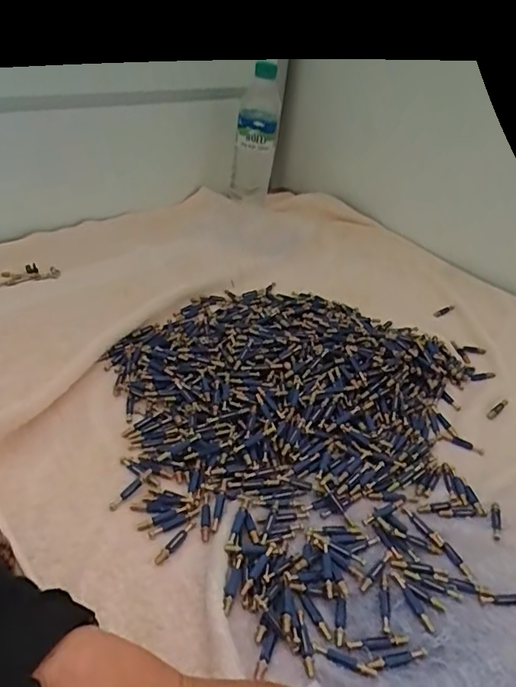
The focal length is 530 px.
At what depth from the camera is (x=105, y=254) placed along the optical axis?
27.65 inches

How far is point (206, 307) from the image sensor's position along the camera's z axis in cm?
62.4

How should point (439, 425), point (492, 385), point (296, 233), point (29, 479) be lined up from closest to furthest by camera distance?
point (29, 479), point (439, 425), point (492, 385), point (296, 233)

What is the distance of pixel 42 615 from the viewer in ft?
0.79

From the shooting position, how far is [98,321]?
0.55m

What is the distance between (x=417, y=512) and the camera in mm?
418

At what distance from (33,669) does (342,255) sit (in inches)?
25.02

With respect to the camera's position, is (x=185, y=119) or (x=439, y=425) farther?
(x=185, y=119)

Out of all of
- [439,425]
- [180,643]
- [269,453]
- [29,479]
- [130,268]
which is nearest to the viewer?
[180,643]

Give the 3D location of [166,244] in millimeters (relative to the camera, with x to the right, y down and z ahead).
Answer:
(-132, -143, 765)

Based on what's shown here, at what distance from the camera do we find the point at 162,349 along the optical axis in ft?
1.76

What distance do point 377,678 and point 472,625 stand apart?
0.08 m

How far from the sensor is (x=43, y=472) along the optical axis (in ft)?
1.33

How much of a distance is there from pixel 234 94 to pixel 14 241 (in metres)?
0.43

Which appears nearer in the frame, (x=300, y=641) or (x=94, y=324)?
(x=300, y=641)

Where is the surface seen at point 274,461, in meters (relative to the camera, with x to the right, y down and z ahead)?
(0.013, 0.097, 0.435)

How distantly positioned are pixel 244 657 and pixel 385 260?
58.2 cm

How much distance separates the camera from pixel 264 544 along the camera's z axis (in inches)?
14.63

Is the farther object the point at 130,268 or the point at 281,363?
the point at 130,268

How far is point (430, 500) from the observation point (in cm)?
42.9

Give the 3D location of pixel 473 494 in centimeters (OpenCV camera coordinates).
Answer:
(17.7, 12.4, 43.6)

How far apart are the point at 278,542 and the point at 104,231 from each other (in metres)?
0.51

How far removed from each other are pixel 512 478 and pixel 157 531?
30.1 centimetres
